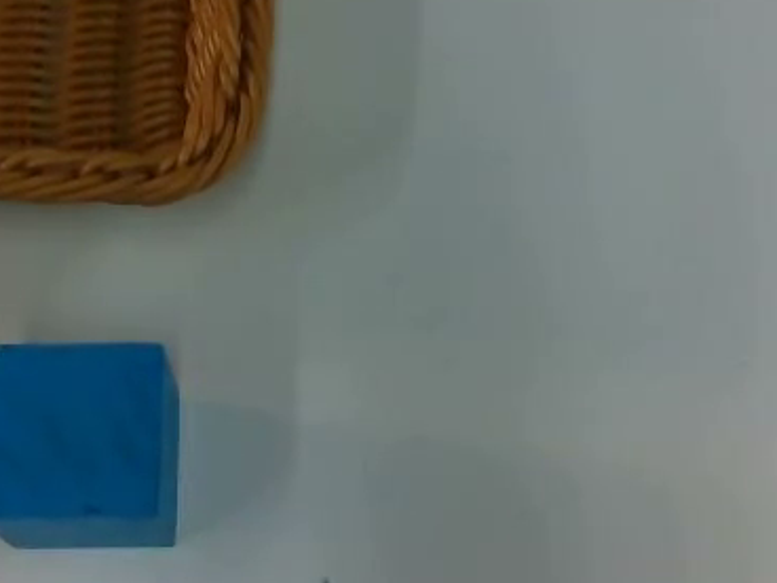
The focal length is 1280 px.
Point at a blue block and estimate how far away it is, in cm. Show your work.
Pixel: (79, 417)
Opposite edges: (78, 345), (78, 546)
Apparent span = 546 - 345 = 201 px
Physical span: about 5.9 cm
Depth = focal length * physical span / apparent span = 1280 * 5.9 / 201 = 37.6 cm
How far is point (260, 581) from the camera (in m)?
0.383
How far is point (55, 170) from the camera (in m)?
0.364
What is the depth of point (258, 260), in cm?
42.0
